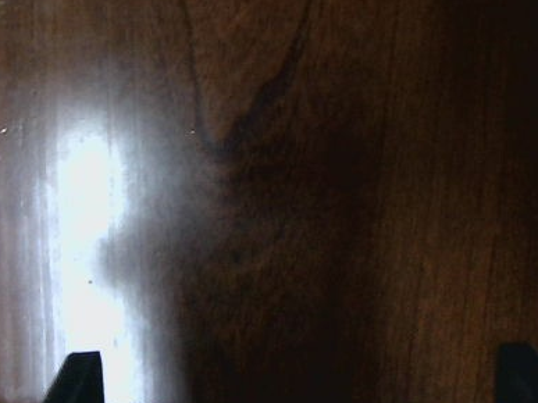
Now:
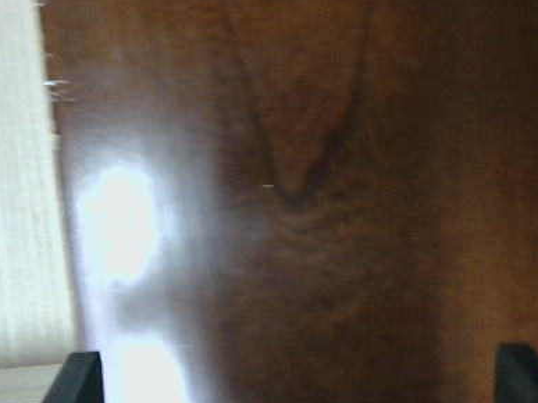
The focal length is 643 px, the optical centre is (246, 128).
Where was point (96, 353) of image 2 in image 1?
on the gripper
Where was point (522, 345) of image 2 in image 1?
on the gripper
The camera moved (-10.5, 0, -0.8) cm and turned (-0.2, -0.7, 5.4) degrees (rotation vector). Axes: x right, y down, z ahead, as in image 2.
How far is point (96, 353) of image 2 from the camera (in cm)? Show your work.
Same point in image 1: it moves with the camera, so can't triangulate
Estimated depth ≈ 14.4 cm
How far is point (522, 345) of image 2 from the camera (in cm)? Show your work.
Same point in image 1: it moves with the camera, so can't triangulate
Estimated depth ≈ 13.9 cm
